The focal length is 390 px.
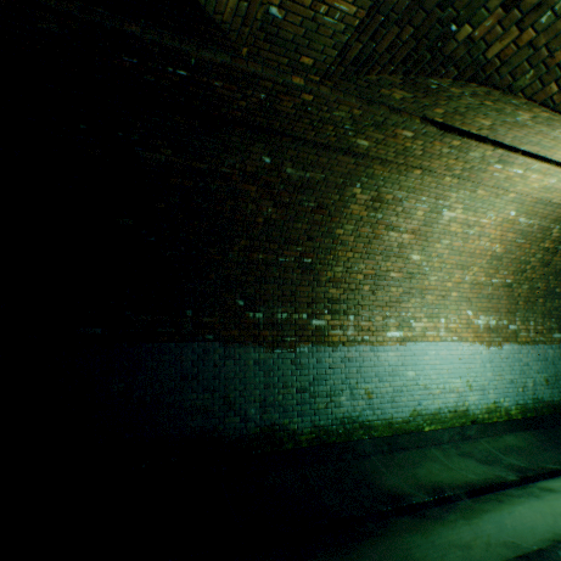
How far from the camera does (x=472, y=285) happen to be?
7.98 m

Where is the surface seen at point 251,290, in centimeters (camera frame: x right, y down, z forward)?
(-43, 18, 616)

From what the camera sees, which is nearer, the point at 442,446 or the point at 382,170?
the point at 382,170

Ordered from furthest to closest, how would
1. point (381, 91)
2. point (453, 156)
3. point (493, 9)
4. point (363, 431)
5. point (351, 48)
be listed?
point (363, 431), point (453, 156), point (381, 91), point (351, 48), point (493, 9)

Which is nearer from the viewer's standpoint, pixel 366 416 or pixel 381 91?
pixel 381 91

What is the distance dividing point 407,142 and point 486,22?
1.94m

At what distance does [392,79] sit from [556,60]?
1439 mm

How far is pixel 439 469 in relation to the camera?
6.03m

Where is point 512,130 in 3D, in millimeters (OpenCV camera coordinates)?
(2989, -1894, 4921)

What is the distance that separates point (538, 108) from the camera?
380 cm

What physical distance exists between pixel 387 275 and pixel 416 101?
3.34 m

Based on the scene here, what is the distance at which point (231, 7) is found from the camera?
11.0 feet

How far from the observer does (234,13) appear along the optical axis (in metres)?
3.41

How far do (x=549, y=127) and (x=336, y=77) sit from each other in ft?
8.76

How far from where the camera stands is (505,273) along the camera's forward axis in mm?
8247

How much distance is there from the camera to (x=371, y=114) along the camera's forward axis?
4.57 m

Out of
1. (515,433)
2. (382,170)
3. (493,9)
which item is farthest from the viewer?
(515,433)

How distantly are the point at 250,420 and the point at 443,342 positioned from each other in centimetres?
423

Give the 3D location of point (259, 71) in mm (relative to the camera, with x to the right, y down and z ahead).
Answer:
(-182, -2029, 3957)

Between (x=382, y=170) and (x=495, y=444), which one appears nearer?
(x=382, y=170)

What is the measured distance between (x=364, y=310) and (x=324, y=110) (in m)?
3.64

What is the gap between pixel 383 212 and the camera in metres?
6.51

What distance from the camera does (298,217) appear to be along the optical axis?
612 centimetres
